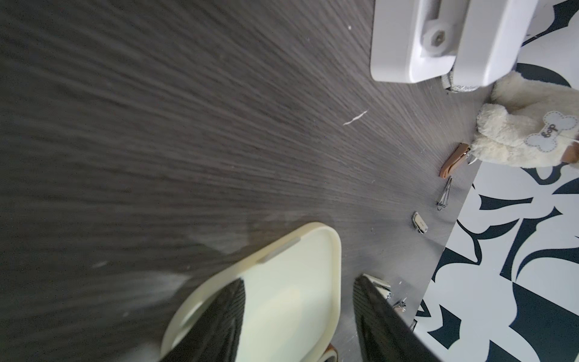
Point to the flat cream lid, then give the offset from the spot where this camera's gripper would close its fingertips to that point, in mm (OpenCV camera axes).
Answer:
(292, 306), offset (-1, 25, 27)

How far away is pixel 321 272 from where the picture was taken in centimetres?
13.4

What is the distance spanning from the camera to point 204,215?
3.02 inches

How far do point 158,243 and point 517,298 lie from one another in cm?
84.2

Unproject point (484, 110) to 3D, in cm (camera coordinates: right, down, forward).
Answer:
(32.7, -10.3, 34.7)

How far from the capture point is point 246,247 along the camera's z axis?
0.314 feet

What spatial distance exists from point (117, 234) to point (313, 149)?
0.08 m

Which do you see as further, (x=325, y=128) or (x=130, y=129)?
(x=325, y=128)

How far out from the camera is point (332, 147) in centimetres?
11.5

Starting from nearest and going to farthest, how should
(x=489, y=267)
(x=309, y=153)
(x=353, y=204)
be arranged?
(x=309, y=153)
(x=353, y=204)
(x=489, y=267)

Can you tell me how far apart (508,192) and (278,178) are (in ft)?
2.59

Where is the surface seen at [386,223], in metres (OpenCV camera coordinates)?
(0.097, 0.048, 0.212)

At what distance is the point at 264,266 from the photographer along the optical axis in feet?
0.33

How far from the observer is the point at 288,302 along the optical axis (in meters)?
0.12

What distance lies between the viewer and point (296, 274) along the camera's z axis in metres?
0.12

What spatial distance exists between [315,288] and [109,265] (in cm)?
11.0

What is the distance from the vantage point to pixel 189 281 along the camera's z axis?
3.19 inches

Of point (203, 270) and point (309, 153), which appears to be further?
point (309, 153)
